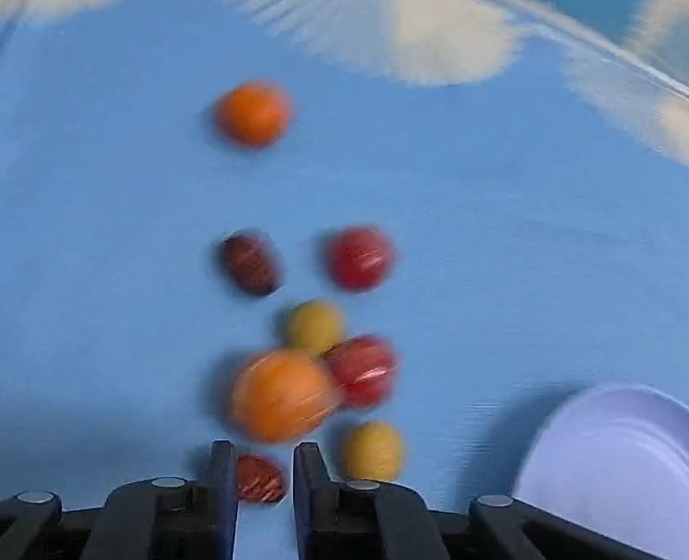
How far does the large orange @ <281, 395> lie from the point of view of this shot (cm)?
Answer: About 23.2 cm.
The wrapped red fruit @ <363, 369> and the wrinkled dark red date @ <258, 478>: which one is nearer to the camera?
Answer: The wrinkled dark red date is the nearer one.
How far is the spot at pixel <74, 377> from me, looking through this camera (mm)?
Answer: Looks like 234 mm.
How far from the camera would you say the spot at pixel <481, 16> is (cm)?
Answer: About 49.6 cm from the camera.
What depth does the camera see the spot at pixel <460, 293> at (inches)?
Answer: The camera is 13.2 in from the spot at pixel <460, 293>.
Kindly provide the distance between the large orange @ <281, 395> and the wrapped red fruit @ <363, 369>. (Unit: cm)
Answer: roughly 4.4 cm
